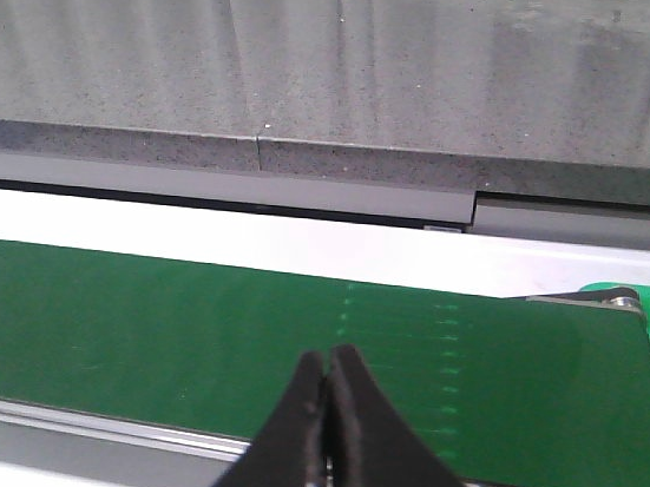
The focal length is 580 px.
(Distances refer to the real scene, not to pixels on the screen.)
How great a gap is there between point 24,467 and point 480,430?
300mm

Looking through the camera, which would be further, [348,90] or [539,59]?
[539,59]

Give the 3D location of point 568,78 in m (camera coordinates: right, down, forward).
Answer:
(0.289, -0.197, 0.695)

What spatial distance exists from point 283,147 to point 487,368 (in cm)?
30.9

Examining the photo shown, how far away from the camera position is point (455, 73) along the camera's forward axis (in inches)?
28.10

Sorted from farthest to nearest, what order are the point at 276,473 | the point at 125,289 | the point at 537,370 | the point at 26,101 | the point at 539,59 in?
the point at 539,59
the point at 26,101
the point at 125,289
the point at 537,370
the point at 276,473

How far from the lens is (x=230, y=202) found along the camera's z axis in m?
0.645

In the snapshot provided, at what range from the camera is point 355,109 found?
0.632 meters

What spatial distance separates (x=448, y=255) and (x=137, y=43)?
54.5 centimetres

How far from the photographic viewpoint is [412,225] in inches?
24.53

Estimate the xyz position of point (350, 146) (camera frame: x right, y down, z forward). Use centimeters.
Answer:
(2.5, -9.4, 56.4)

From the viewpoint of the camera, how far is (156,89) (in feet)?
2.253

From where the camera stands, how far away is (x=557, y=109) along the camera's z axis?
62.2 centimetres

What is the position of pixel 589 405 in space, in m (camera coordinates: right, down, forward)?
(0.155, 0.094, 0.345)

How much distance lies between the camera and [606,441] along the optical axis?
324 millimetres

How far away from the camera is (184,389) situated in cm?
35.7

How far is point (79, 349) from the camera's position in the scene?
385mm

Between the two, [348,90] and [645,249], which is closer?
[645,249]

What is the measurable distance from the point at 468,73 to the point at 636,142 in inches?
8.88

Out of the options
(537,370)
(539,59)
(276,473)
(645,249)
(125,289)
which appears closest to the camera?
(276,473)

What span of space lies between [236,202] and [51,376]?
0.314 m

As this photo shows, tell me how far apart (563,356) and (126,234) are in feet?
1.427

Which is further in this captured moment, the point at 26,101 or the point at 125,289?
the point at 26,101
